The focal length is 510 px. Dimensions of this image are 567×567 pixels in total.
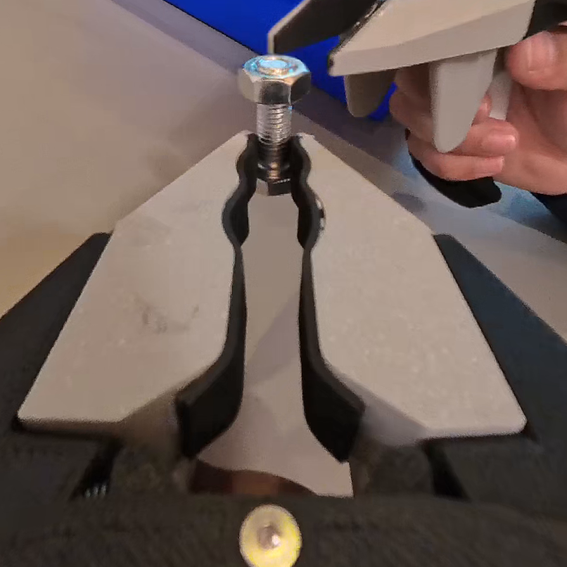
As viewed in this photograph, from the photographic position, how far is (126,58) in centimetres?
29.9

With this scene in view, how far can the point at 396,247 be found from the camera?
0.305ft

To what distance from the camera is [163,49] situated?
315mm

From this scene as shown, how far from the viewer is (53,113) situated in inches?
10.09

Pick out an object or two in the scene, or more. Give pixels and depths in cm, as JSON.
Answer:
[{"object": "bolt", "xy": [273, 86], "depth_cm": 11.7}]

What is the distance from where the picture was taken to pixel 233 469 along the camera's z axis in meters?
0.193

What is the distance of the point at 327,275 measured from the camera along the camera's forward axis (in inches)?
3.49

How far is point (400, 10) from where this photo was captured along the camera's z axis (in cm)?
12.8
